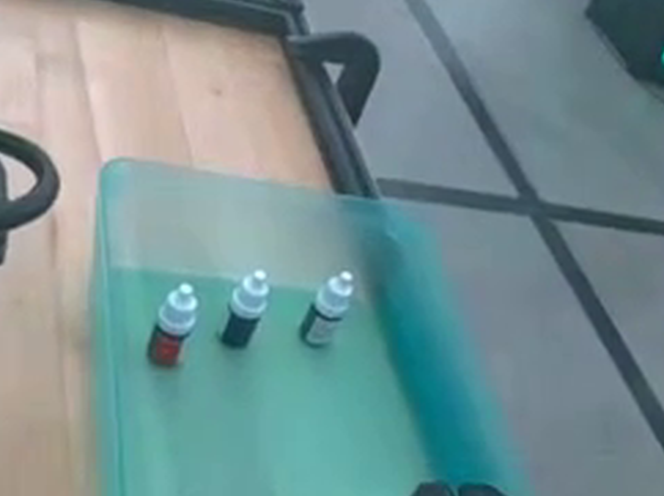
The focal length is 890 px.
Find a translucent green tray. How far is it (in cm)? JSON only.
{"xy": [273, 442], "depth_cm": 45.7}
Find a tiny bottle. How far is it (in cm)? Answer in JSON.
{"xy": [333, 300], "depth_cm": 49.2}
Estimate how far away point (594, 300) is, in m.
2.335
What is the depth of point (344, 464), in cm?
46.5
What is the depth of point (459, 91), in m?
2.848
